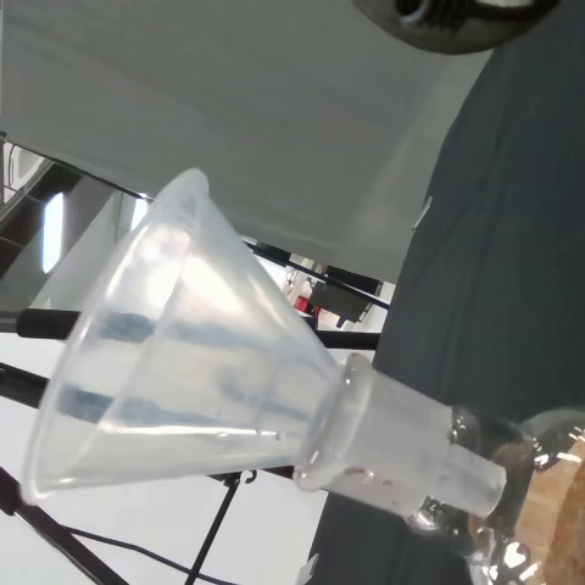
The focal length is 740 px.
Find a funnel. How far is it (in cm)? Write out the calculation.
Pixel: (190, 372)
Edge pixels: (81, 318), (308, 436)
Apparent size = √((308 − 81)² + (436 − 318)²) = 256 px
Physical size ≈ 4.2 cm
Depth = focal length × physical size ÷ apparent size = 740 × 4.2 ÷ 256 = 12.1 cm
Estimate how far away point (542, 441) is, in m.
0.144
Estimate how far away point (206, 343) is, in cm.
12.0
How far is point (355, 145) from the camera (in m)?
1.655
